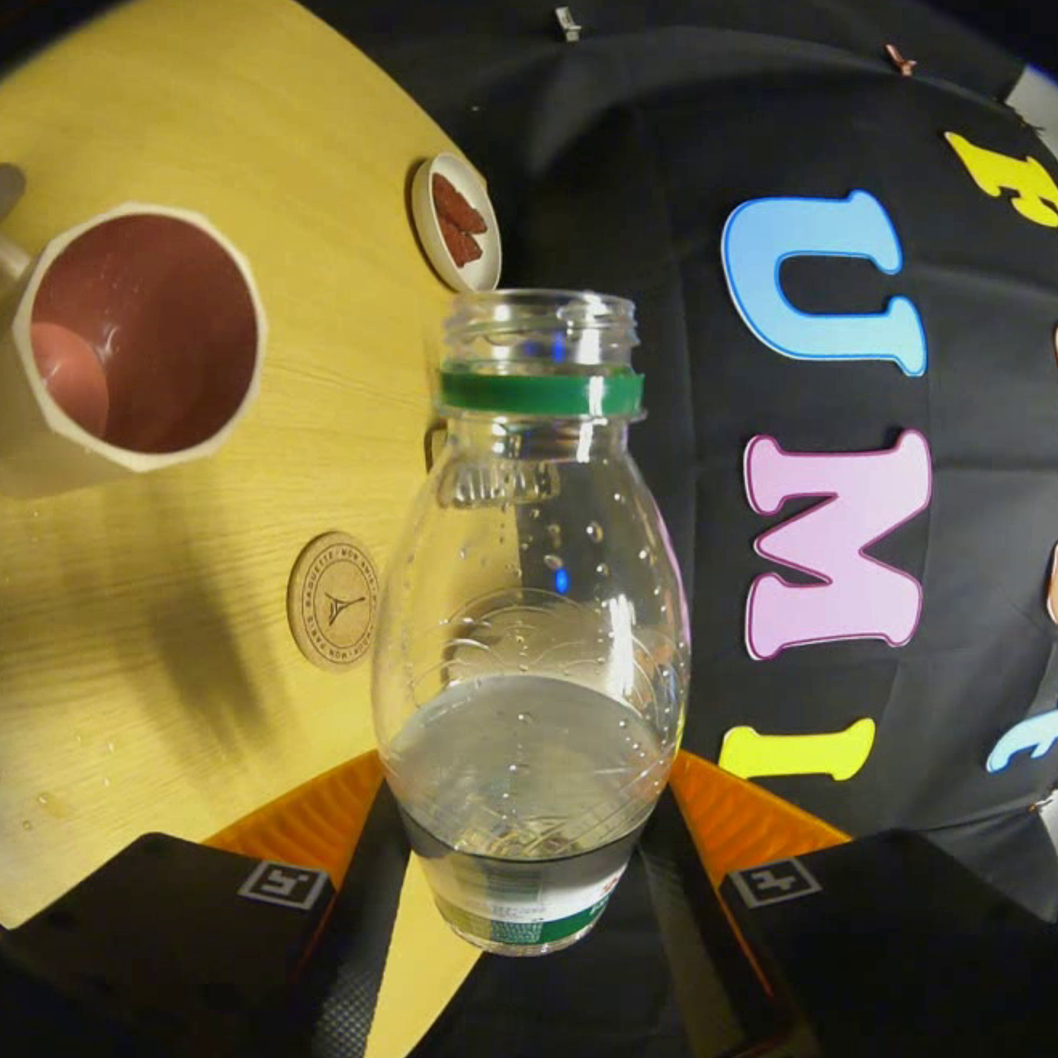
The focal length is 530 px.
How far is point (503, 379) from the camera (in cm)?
7.6
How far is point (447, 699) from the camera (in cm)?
8.6
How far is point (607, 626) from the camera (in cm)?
8.4
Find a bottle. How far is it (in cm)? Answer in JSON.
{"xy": [530, 606], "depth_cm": 8.3}
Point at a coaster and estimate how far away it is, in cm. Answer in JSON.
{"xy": [334, 599], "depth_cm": 31.1}
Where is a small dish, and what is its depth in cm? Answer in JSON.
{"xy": [456, 222], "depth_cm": 52.2}
